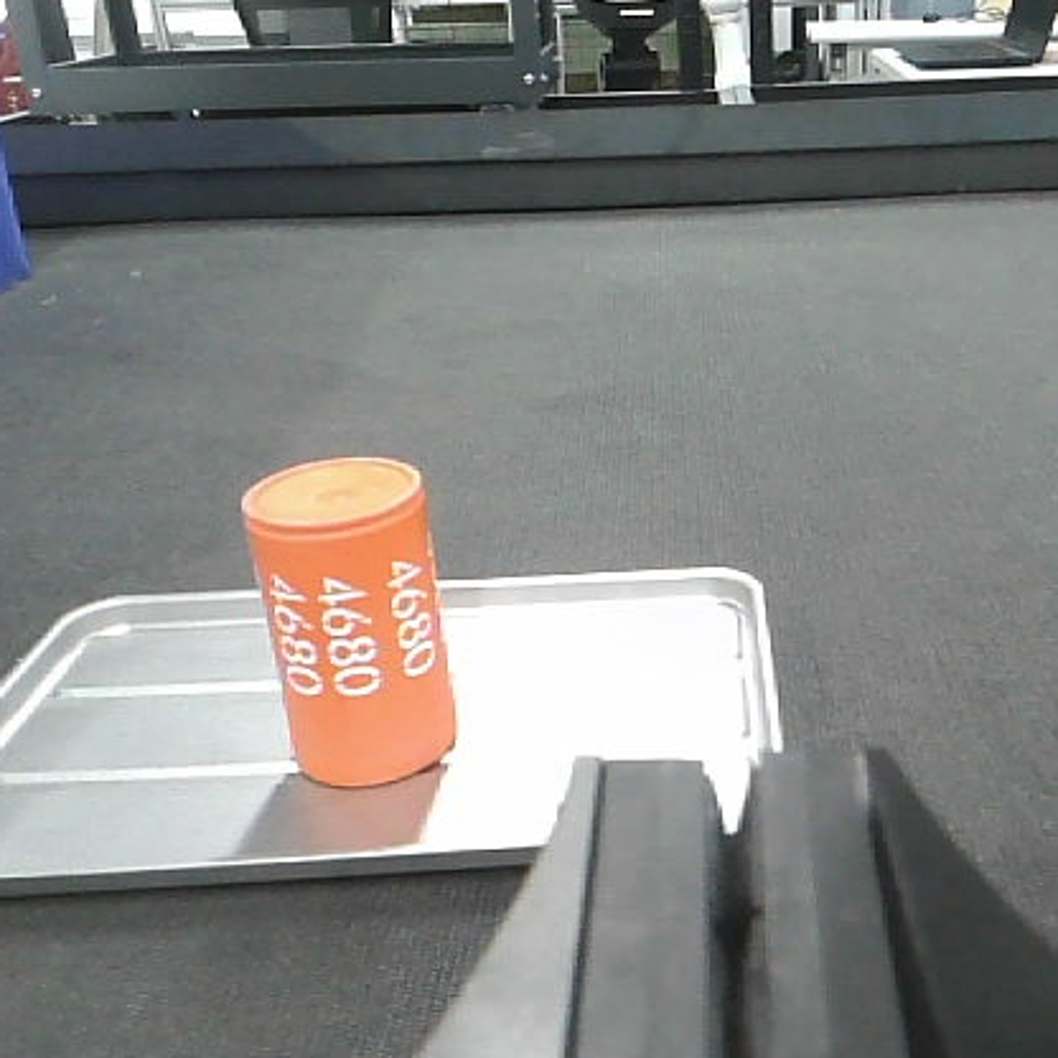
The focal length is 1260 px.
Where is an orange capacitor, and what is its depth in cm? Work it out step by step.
Location: (352, 621)
Edges: (328, 458), (372, 784)
Apparent span = sqrt((372 - 328)^2 + (784 - 458)^2) = 329 px
Actual span ≈ 9.0 cm
Distance = focal length * actual span / apparent span = 1260 * 9.0 / 329 = 34.5 cm
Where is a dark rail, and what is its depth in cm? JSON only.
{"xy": [667, 169], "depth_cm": 101.8}
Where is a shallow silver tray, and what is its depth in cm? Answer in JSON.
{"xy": [108, 738], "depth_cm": 37.2}
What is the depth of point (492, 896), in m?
0.306
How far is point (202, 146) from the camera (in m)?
1.012
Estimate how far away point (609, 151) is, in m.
1.013
